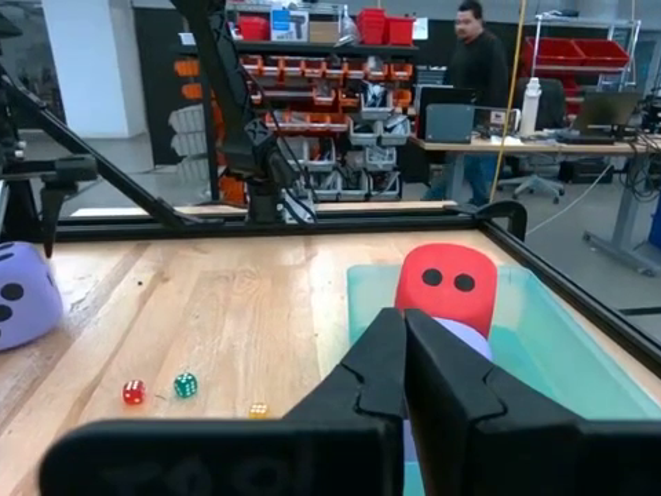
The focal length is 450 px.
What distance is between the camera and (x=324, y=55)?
87.85 inches

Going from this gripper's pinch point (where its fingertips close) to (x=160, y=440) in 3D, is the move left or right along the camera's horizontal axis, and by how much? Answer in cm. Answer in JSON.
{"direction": "left", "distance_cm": 3.0}

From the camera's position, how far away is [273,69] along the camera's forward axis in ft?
7.330

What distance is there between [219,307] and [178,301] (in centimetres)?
5.6

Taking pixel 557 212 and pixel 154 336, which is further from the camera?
pixel 557 212

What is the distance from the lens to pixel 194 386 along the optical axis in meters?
0.383

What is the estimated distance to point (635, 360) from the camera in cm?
40.8

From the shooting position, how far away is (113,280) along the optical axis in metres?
0.590

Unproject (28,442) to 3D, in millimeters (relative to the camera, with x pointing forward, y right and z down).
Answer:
(333, -218, 141)

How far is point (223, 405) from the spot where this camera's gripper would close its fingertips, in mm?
299

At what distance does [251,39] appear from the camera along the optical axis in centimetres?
222.0

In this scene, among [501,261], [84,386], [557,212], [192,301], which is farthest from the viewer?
[557,212]

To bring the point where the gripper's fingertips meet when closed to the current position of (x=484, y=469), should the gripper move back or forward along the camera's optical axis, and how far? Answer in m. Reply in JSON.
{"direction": "back", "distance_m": 0.054}

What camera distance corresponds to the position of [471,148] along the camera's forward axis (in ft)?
7.159

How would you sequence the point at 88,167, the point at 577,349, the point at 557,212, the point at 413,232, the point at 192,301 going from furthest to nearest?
the point at 557,212 > the point at 413,232 > the point at 192,301 > the point at 88,167 > the point at 577,349

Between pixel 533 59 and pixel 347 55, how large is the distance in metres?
2.169

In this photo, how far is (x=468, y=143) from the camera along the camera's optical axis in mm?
2231

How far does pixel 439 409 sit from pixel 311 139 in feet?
7.804

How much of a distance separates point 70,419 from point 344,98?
2145mm

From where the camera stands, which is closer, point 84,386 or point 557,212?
point 84,386

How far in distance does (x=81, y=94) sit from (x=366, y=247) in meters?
5.146

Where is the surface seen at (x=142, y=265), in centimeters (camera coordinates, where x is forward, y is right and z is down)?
(63.4, -25.8, 2.4)

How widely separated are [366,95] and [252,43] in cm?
59.8

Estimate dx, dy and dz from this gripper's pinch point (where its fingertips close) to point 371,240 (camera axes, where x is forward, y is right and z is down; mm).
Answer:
(623, 50, -32)

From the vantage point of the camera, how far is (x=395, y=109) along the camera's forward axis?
7.519 ft

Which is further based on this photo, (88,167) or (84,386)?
(88,167)

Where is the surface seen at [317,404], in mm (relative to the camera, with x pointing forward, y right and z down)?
(62, -2, 22)
